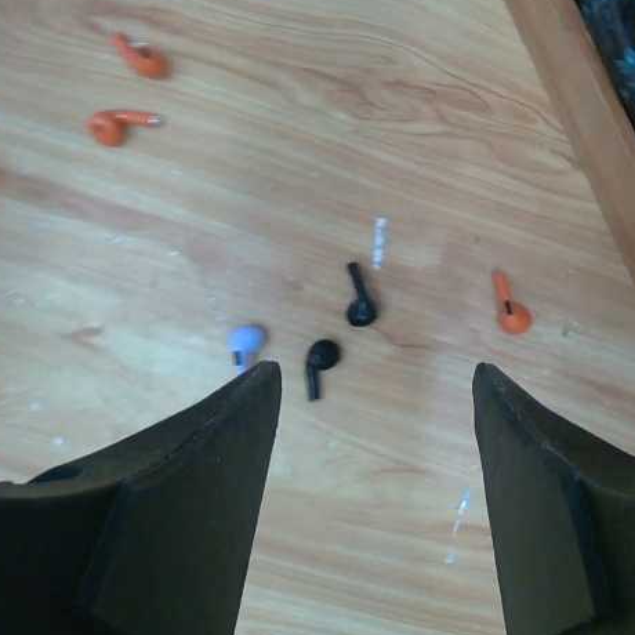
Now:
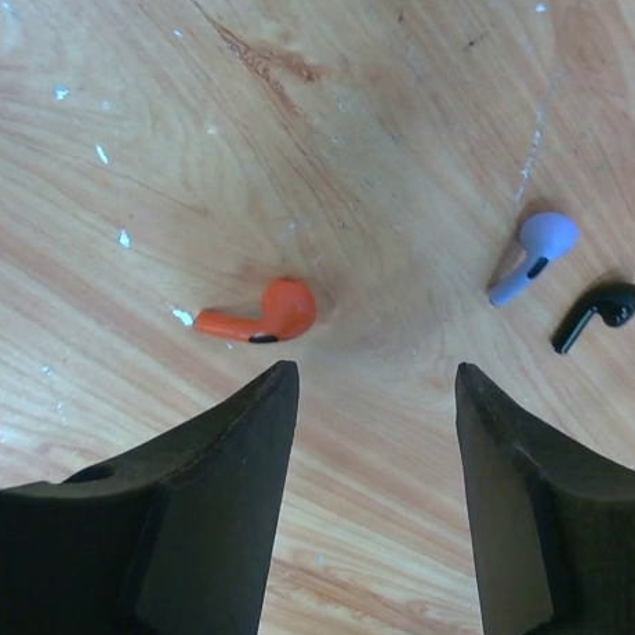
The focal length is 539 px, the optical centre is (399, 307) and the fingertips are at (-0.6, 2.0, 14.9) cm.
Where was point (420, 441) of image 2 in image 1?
[288, 504]
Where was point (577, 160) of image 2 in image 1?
[241, 298]
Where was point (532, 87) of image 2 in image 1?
[193, 282]
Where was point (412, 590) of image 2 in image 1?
out of view
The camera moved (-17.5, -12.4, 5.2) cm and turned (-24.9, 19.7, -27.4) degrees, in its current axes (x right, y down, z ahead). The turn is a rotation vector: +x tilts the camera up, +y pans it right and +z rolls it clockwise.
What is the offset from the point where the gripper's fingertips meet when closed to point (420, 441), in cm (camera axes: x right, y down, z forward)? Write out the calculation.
Same point in image 1: (288, 504)
Lens distortion: small
Without the rotation = (288, 504) rotated by (24.9, -19.7, 27.4) degrees = (50, 150)
Shift in x = 50 − 420 = -370 px
Pixels from centre = 50 − 399 = -349 px
Depth = (focal length × move right − pixels from centre × move ahead) ÷ shift = (539 × (-17.5) − (-349) × 5.2) ÷ (-370) = (-9432.5 − (-1814.8)) ÷ (-370) = -7617.7 ÷ (-370) = 20.6 cm
Right of the camera = (x − centre x) × depth ÷ focal length = (420 − 399) × 20.6 ÷ 539 = 0.8 cm
Down from the camera = (y − centre y) × depth ÷ focal length = (441 − 307) × 20.6 ÷ 539 = 5.1 cm
Offset = (right, down, depth) − fingertips = (0.8, 5.1, 20.6) − (-0.6, 2.0, 14.9) = (1.4, 3.1, 5.7) cm
Between the fingers? no
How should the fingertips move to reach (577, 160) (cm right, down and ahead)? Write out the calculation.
Same point in image 1: (241, 298)
Lens distortion: small
Without the rotation = (241, 298) rotated by (24.9, -19.7, 27.4) degrees = (65, -135)
Shift in x = 65 − 577 = -512 px
Pixels from centre = 65 − 399 = -334 px
Depth = (focal length × move right − pixels from centre × move ahead) ÷ shift = (539 × (-17.5) − (-334) × 5.2) ÷ (-512) = (-9432.5 − (-1736.8)) ÷ (-512) = -7695.7 ÷ (-512) = 15.0 cm
Right of the camera = (x − centre x) × depth ÷ focal length = (577 − 399) × 15.0 ÷ 539 = 5.0 cm
Down from the camera = (y − centre y) × depth ÷ focal length = (160 − 307) × 15.0 ÷ 539 = -4.1 cm
Offset = (right, down, depth) − fingertips = (5.0, -4.1, 15.0) − (-0.6, 2.0, 14.9) = (5.6, -6.1, 0.1) cm
Between the fingers? no
